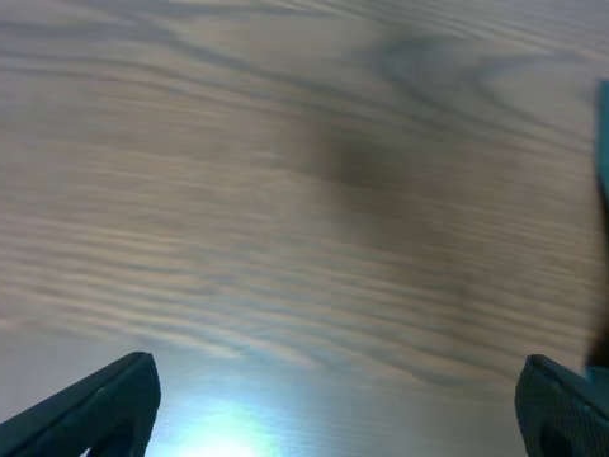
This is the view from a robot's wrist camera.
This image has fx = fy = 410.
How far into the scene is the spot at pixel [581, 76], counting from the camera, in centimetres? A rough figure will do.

Roughly 34 cm.

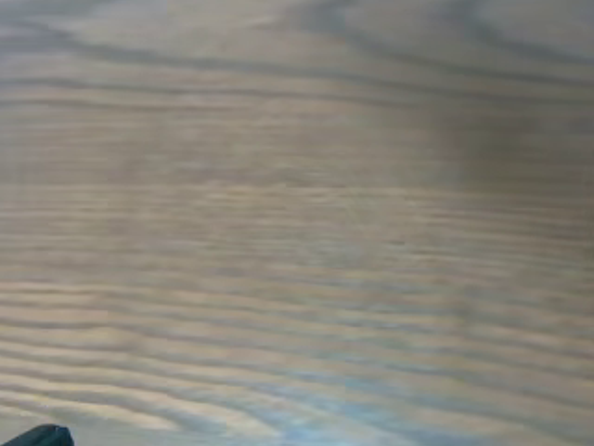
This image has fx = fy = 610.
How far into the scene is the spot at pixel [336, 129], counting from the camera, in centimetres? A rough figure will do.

Roughly 36 cm.

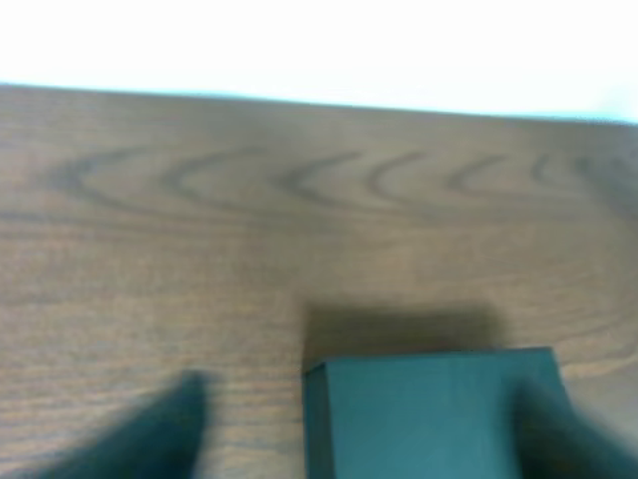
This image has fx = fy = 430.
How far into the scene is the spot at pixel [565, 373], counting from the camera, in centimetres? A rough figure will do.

Roughly 45 cm.

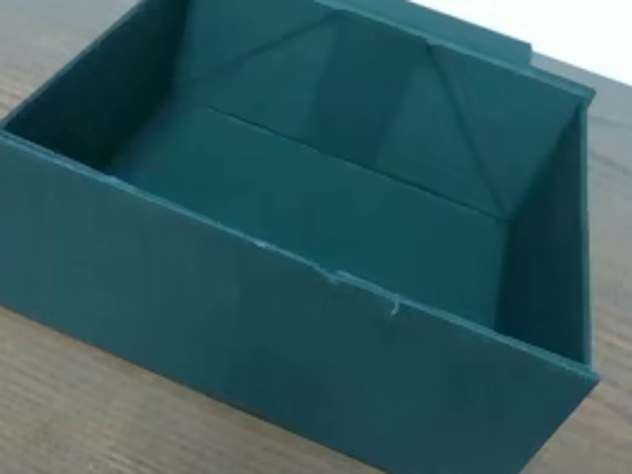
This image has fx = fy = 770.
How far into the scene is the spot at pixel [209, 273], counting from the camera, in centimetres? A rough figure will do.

Roughly 24 cm.

